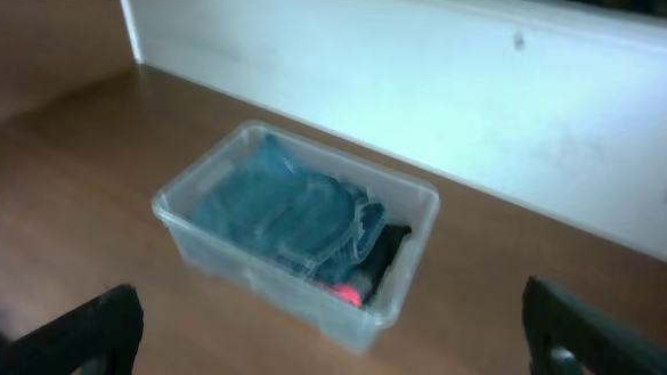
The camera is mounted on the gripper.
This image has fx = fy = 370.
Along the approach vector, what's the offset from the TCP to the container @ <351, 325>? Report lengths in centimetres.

29.1 cm ahead.

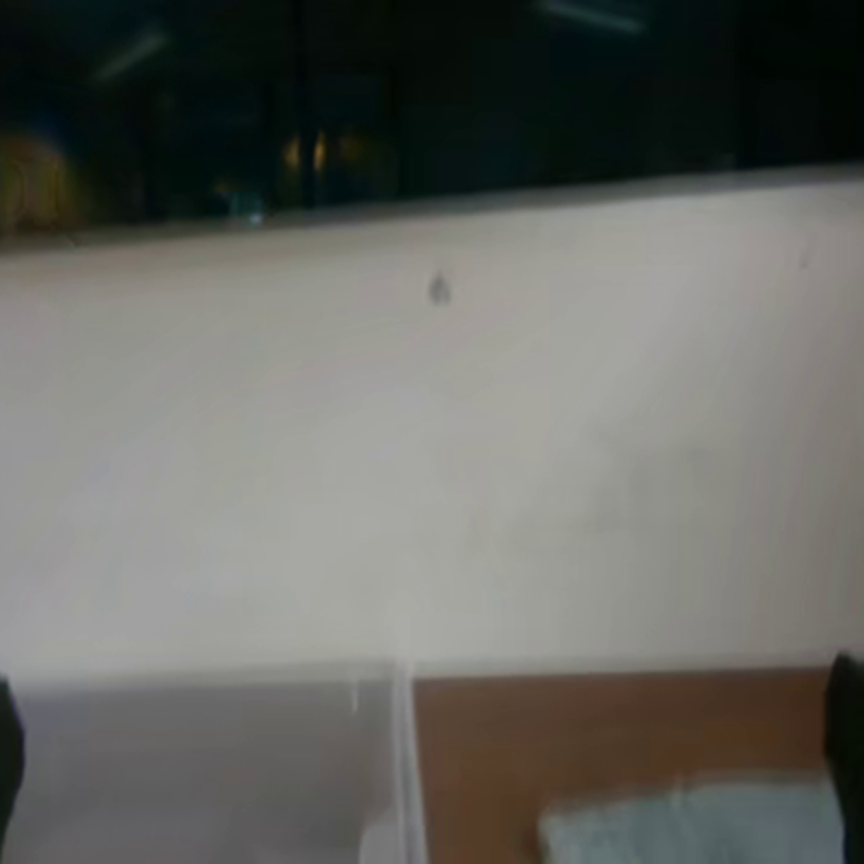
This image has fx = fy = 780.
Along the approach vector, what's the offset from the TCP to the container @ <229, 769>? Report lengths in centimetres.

24.5 cm ahead.

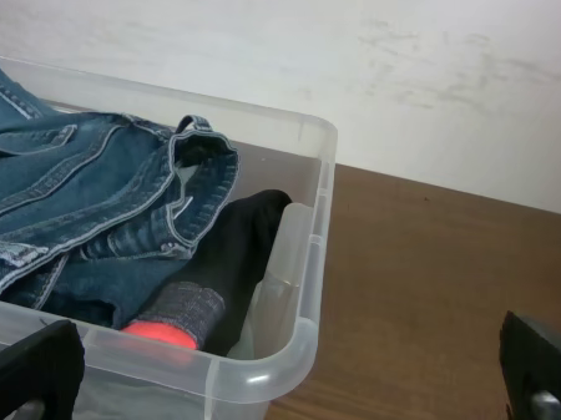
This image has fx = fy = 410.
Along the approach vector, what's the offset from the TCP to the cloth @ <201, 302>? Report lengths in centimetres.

9.9 cm ahead.

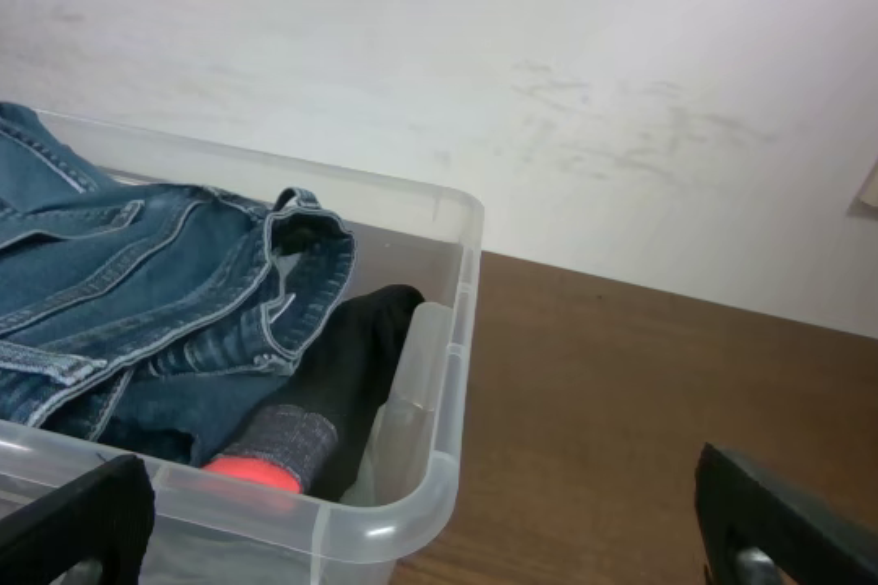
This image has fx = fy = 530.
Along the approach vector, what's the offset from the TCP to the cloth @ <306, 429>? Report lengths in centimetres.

10.0 cm ahead.

